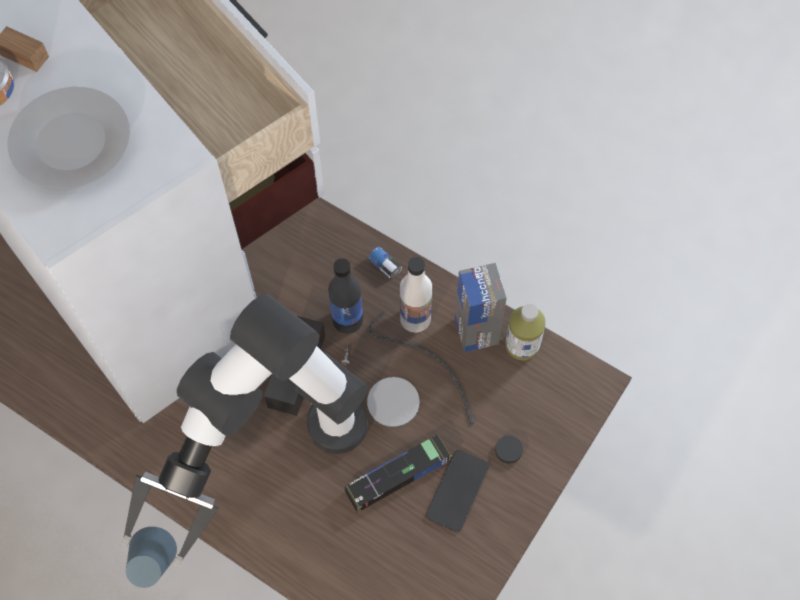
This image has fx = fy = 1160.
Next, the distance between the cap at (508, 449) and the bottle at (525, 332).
around 0.22 m

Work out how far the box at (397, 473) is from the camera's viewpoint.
around 2.11 m

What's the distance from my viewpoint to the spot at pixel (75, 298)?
around 1.71 m

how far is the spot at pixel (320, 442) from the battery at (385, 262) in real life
around 0.39 m

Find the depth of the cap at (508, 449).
around 2.14 m

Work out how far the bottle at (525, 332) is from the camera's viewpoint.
around 2.14 m

